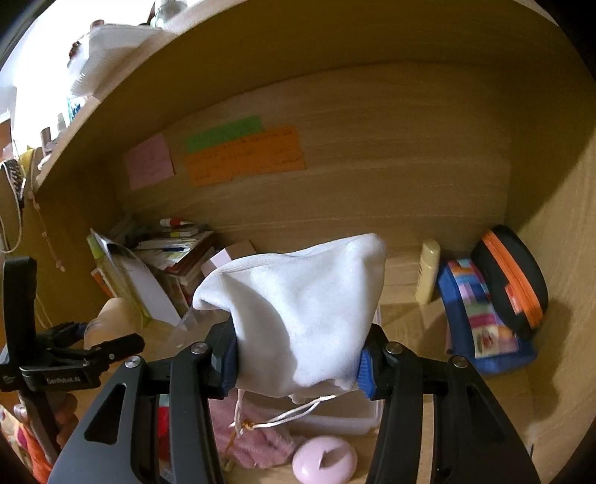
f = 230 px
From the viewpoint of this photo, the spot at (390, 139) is 25 cm away.
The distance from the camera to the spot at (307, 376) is 9 cm.
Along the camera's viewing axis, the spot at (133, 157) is 36 cm out.
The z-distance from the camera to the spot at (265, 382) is 9 cm.
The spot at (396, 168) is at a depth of 27 cm.
